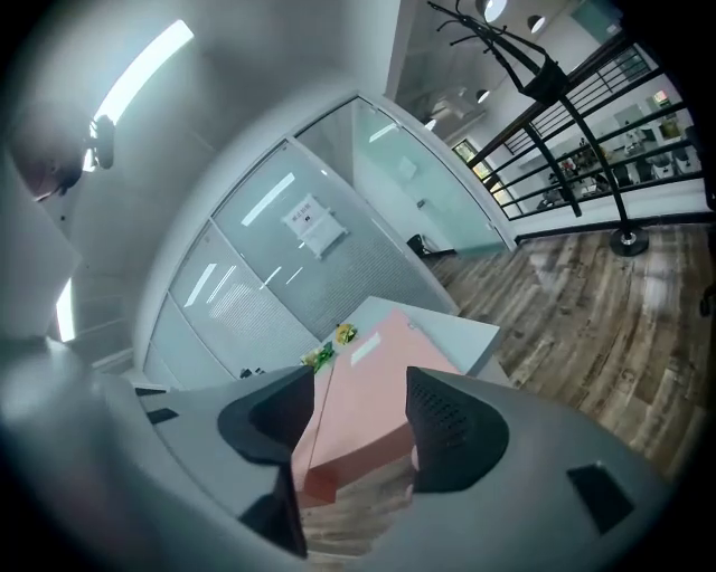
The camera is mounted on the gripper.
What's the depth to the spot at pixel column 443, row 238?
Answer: Approximately 2.41 meters
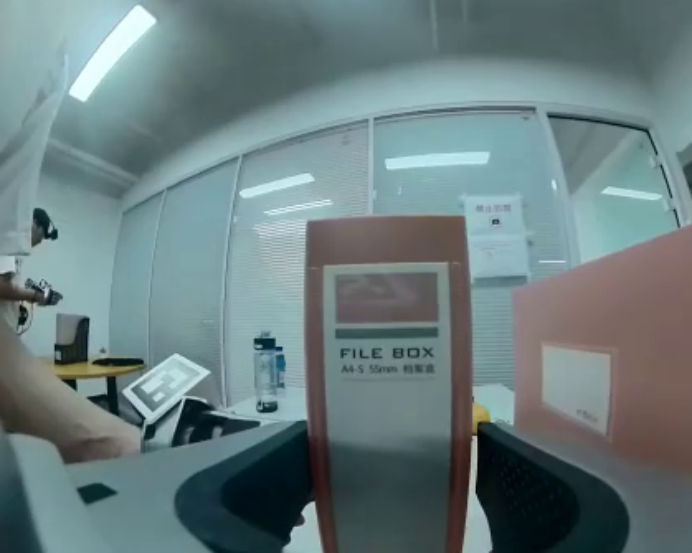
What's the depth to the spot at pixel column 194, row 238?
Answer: Approximately 2.01 meters
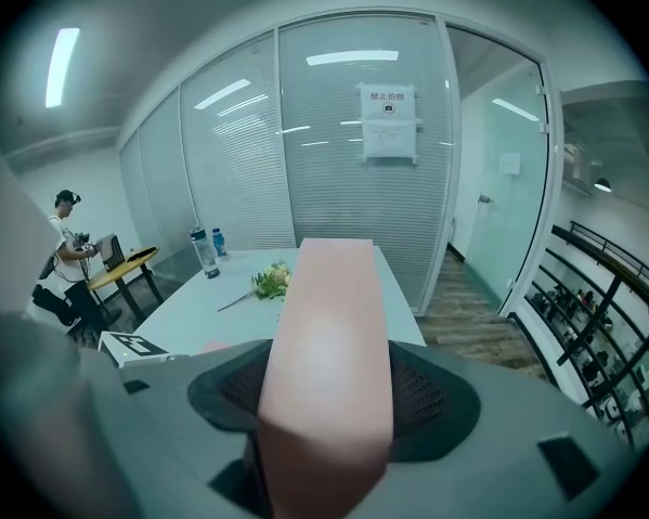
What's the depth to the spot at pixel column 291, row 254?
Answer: Approximately 0.91 meters
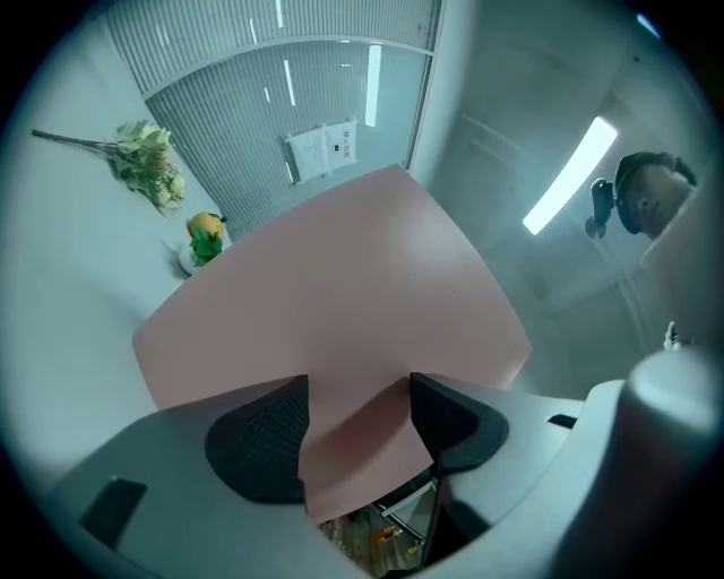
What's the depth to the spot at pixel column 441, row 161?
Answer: Approximately 1.66 meters
